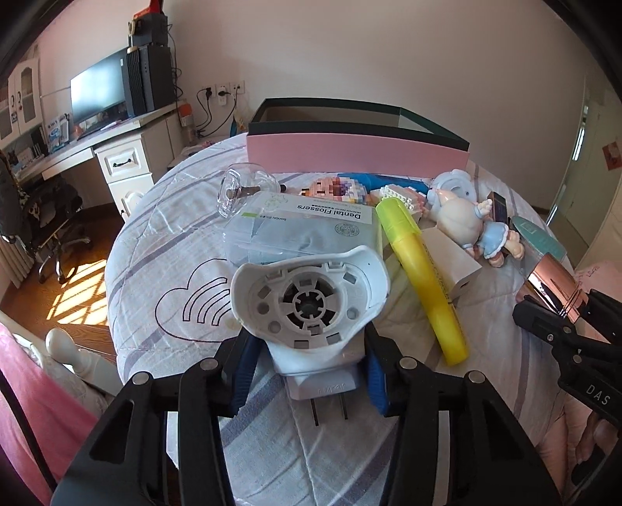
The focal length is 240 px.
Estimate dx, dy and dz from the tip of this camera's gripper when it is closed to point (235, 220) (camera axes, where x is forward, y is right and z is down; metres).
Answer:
(0.002, -0.040, -0.056)

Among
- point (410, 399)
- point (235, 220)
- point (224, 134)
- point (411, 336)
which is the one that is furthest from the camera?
point (224, 134)

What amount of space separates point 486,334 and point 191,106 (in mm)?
1553

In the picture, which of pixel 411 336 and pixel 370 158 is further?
pixel 370 158

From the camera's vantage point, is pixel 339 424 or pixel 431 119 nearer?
pixel 339 424

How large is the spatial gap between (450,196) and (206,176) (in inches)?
9.57

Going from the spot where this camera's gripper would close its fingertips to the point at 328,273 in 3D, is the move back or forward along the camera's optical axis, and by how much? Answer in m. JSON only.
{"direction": "back", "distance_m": 0.043}

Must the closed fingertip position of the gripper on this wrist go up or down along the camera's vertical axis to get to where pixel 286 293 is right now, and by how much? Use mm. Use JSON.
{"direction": "up", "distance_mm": 21}

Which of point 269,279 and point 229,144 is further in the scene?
point 229,144

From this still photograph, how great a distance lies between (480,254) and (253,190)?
0.193m

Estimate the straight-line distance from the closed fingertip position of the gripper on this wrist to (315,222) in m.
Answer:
0.054

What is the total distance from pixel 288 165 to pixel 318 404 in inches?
8.99

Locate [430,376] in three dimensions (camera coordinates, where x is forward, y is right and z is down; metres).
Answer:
(0.064, 0.041, 0.039)

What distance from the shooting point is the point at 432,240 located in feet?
0.474

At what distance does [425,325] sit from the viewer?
0.116m

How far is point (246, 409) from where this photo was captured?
0.283 ft

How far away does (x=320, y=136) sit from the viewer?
0.747 ft

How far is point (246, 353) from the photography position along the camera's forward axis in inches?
3.22

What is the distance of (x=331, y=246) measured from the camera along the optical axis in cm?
12.5

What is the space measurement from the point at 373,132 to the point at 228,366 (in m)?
0.251

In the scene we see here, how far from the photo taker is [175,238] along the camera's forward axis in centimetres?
16.5

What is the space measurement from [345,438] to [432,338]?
0.068m

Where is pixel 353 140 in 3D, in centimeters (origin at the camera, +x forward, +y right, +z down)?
(23.2, 5.1, -12.4)

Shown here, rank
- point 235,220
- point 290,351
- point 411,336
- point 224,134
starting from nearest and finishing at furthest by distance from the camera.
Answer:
point 290,351 → point 411,336 → point 235,220 → point 224,134

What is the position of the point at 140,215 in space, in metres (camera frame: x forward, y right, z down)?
(0.189, -0.160, -0.039)

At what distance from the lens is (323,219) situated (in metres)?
0.135

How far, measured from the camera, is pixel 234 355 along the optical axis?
0.258ft
